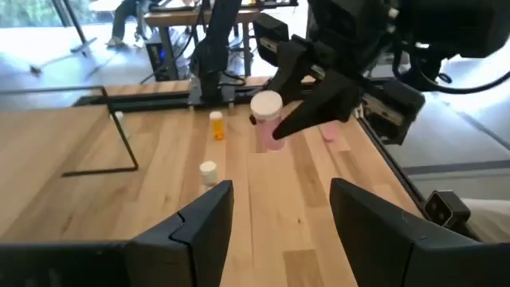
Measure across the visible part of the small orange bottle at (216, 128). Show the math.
Physical size ≈ 6.6 cm
Edges: (215, 111), (218, 139)
Size in pixels = √((218 - 215)² + (139 - 111)²) = 28 px
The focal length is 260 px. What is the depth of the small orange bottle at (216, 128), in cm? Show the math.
Distance from the camera = focal length × physical size / size in pixels = 260 × 6.6 / 28 = 61.3 cm
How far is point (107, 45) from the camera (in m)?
3.797
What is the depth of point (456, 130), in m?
2.058
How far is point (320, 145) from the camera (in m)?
0.567
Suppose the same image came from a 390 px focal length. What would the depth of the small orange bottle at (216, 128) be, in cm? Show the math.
Distance from the camera = focal length × physical size / size in pixels = 390 × 6.6 / 28 = 91.9 cm
